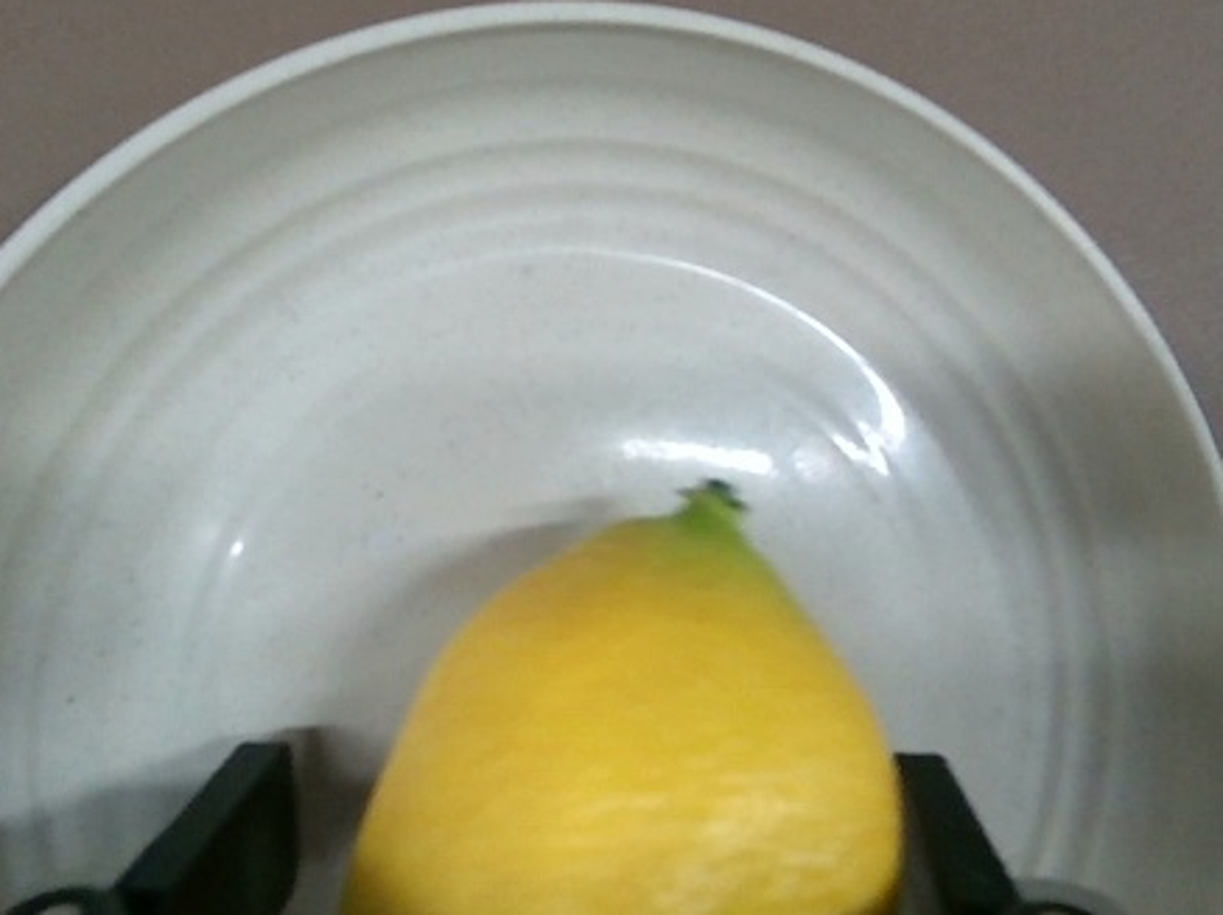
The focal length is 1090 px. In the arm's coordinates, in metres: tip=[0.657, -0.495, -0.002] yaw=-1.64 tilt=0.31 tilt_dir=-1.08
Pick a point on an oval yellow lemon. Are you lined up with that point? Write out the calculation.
Oval yellow lemon: at (628, 812)
Going straight down, the gripper lands at: (592, 811)
Gap right in the image ≈ -0.006 m, ignoring height (the point only appears right of the landing spot because of the viewpoint)
Gap up in the image ≈ 0.016 m
Image right, in the arm's axes = (cos(yaw), sin(yaw)) = (cos(-1.64), sin(-1.64)) = (-0.069, -0.998)
Image up, in the arm's axes = (-sin(yaw), cos(yaw)) = (0.998, -0.069)
Move = gap right × image right + gap up × image up = -0.006 × (-0.069, -0.998) + 0.016 × (0.998, -0.069) = (0.016, 0.005) m
New position = tip + move = (0.657, -0.495) + (0.016, 0.005) = (0.673, -0.490) m
Distance to move = √(0.016² + 0.005²) = 0.017 m
Lined up (within 0.02 m)? 0.017 < 0.02, so yes
